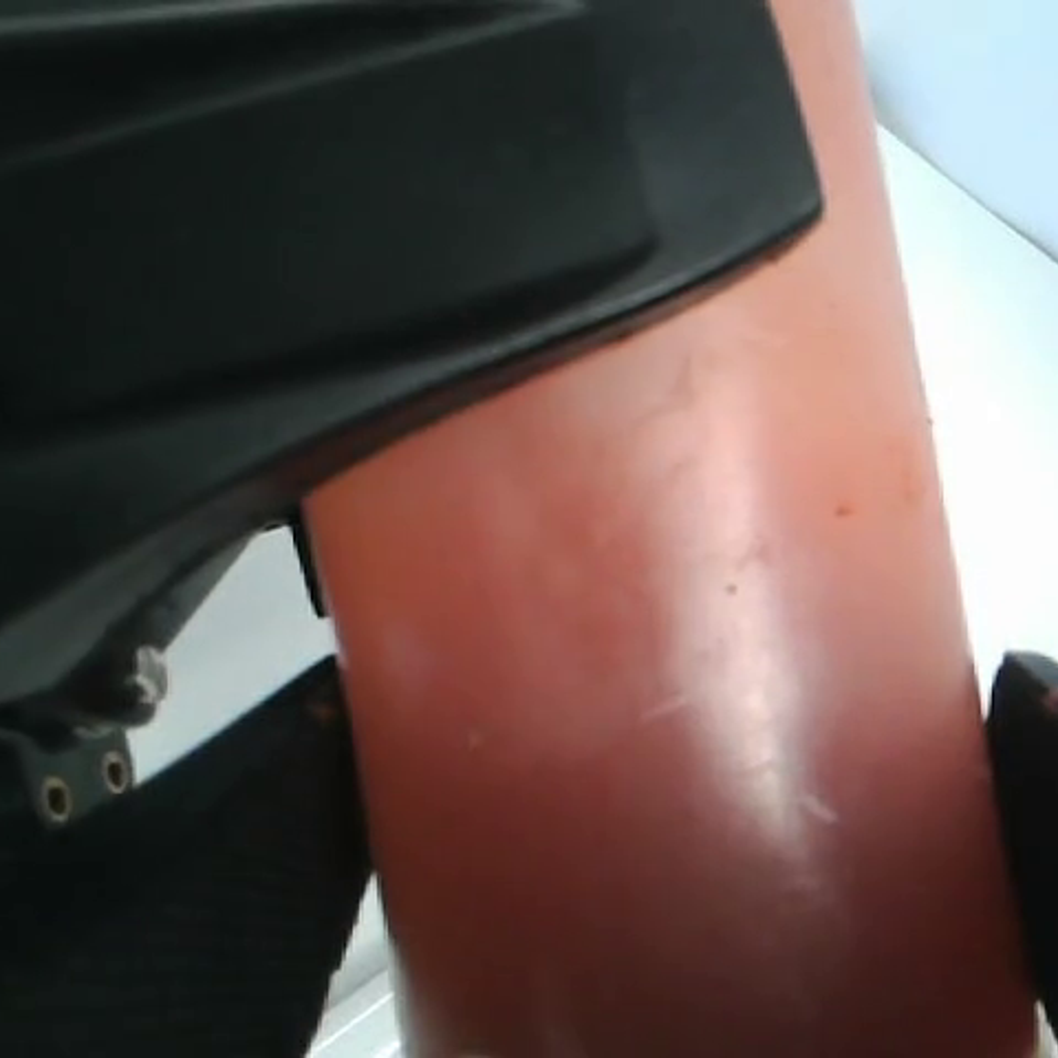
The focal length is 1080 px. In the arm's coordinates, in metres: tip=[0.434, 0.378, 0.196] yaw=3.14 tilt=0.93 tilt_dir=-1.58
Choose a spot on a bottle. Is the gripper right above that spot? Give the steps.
Bottle: at (671, 728)
Going straight down, the gripper lands at: (681, 789)
Offset right in the image ≈ -0.003 m
Offset up in the image ≈ -0.007 m, after correcting for the viewing angle (in raw pixels, the point is above the landing spot)
Image right, in the arm's axes = (cos(yaw), sin(yaw)) = (cos(3.14), sin(3.14)) = (-1.000, 0.002)
Image up, in the arm's axes = (-sin(yaw), cos(yaw)) = (-0.002, -1.000)
Move = offset right * image right + offset up * image up = -0.003 * (-1.000, 0.002) + (-0.007) * (-0.002, -1.000) = (0.003, 0.007) m
Goal = tip + move = (0.434, 0.378) + (0.003, 0.007) = (0.437, 0.385) m
Length of the move = sqrt(0.003^2 + 0.007^2) = 0.008 m
Lined up (within 0.02 m)? 0.008 < 0.02, so yes
